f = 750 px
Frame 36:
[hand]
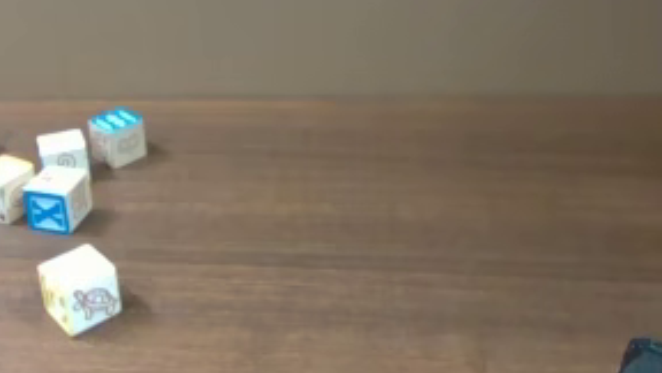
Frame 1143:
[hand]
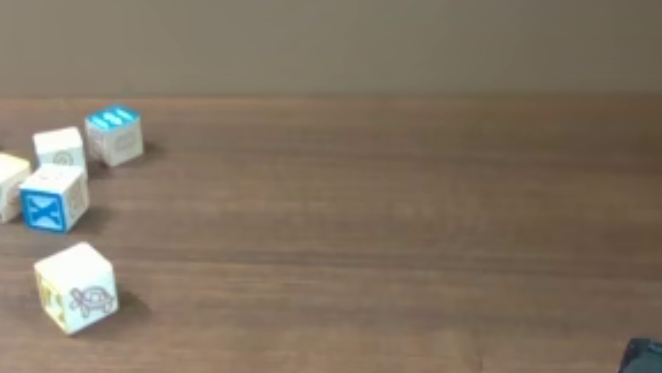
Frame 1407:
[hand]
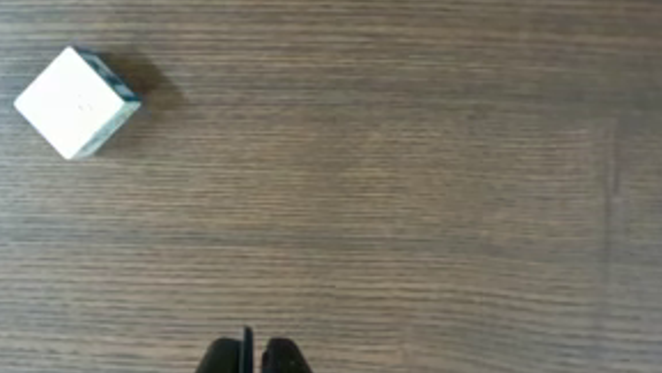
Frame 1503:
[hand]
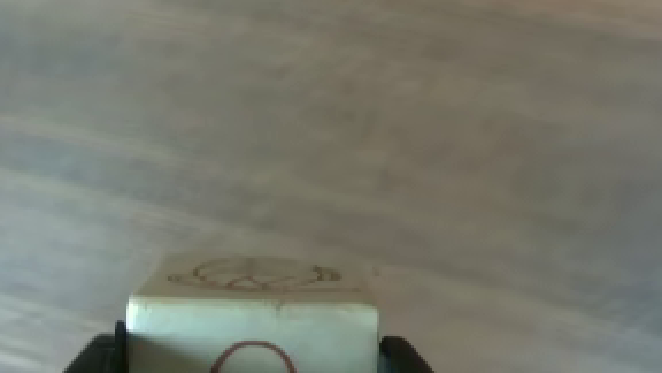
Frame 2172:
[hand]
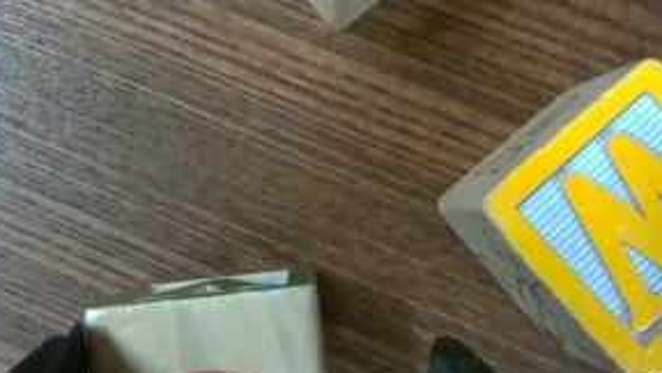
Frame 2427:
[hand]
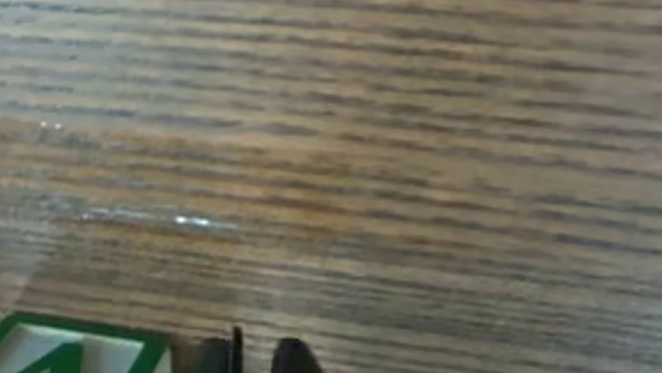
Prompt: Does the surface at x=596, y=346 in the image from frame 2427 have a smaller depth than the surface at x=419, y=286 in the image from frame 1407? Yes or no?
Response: Yes.

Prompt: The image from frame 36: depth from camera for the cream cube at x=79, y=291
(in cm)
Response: 36.8

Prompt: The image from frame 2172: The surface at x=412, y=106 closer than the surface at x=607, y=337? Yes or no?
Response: No.

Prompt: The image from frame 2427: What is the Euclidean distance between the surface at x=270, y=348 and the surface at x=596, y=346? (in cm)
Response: 4.9

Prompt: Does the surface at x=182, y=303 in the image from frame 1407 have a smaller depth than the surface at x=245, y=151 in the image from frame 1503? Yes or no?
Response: No.

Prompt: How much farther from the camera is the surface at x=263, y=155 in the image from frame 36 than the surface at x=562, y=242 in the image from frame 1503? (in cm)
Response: 32.2

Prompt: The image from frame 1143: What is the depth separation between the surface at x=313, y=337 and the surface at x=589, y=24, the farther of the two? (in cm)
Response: 24.1

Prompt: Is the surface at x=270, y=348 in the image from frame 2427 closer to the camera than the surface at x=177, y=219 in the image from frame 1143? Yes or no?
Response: Yes.

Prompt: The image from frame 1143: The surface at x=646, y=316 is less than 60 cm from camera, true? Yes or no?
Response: Yes.

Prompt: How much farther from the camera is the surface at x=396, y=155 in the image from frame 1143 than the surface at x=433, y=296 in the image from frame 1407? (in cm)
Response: 24.7

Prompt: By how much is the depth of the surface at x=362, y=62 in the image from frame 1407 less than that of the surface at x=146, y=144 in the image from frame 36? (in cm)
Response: 27.0

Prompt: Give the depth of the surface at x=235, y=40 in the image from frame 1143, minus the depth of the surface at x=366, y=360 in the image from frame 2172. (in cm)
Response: 48.9

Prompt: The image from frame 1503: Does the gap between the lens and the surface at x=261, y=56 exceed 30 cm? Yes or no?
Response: No.

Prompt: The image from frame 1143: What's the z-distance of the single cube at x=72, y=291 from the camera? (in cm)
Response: 36.7

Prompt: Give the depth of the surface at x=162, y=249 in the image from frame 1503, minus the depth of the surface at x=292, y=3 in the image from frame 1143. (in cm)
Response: -36.3

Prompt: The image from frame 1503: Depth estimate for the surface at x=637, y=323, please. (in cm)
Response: 23.2

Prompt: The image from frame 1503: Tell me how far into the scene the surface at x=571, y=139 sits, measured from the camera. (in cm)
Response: 21.3

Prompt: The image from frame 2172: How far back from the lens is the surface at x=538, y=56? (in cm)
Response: 12.8

